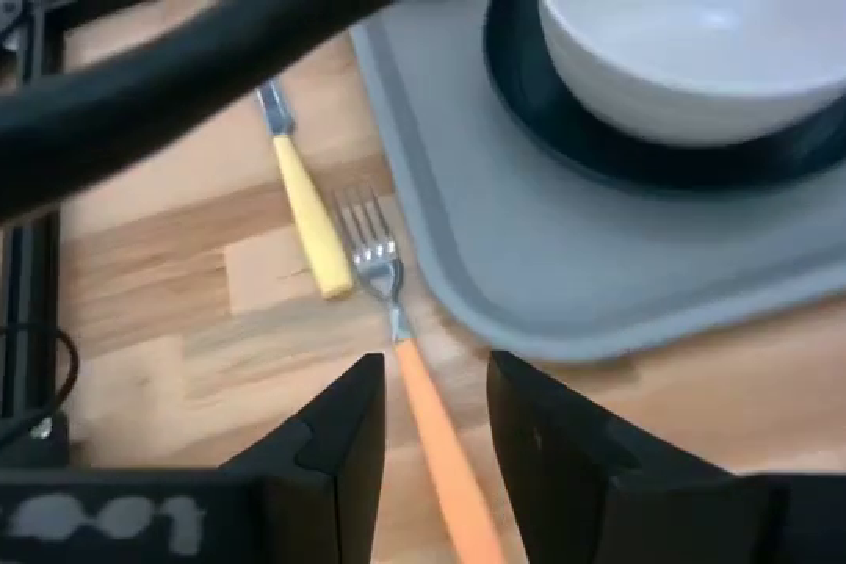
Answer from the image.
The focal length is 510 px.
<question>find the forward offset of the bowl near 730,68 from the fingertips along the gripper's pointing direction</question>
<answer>192 mm</answer>
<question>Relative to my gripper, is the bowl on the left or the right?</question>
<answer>right</answer>
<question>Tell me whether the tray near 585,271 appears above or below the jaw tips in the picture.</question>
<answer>above</answer>
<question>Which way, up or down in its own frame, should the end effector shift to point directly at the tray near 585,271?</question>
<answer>down</answer>
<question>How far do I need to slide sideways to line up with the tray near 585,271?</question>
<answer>right by 83 mm</answer>
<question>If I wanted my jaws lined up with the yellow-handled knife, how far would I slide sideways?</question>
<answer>left by 55 mm</answer>
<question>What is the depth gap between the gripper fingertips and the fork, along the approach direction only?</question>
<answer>175 mm</answer>
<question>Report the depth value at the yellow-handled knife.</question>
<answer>279 mm</answer>
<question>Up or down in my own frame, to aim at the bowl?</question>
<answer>up</answer>
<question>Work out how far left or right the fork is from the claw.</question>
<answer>left by 25 mm</answer>
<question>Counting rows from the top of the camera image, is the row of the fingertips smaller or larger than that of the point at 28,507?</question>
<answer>smaller</answer>
